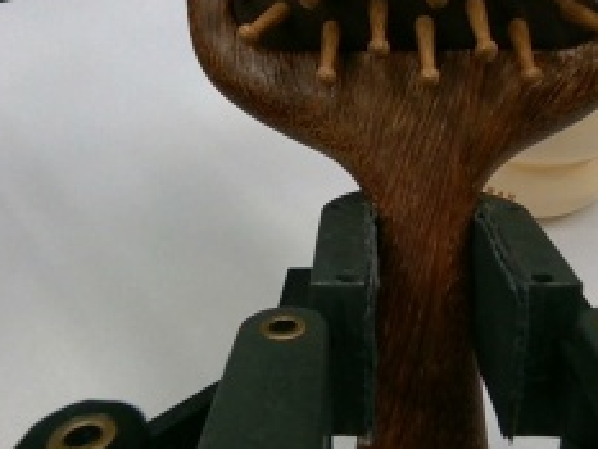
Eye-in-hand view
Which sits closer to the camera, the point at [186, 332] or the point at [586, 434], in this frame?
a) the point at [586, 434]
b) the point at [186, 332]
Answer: a
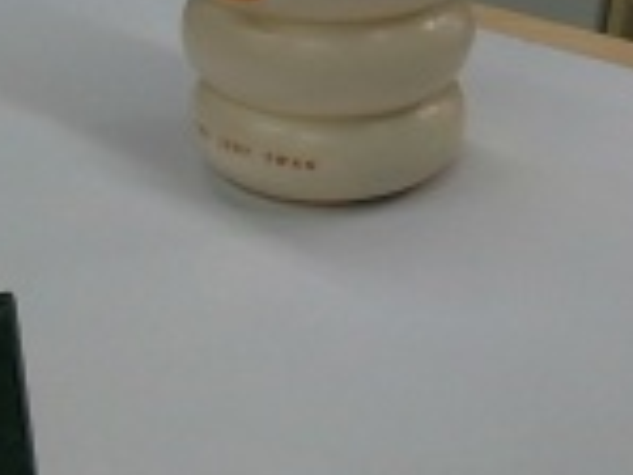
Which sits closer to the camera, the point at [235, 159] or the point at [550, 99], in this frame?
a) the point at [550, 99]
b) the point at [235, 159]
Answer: b
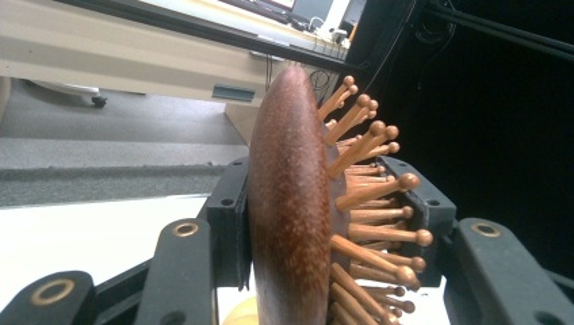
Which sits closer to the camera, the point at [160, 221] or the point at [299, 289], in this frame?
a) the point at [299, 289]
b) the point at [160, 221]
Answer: a
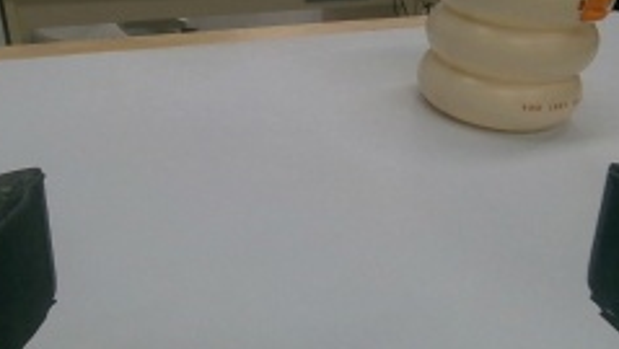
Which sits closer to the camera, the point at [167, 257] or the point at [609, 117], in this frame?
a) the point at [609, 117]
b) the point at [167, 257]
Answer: b
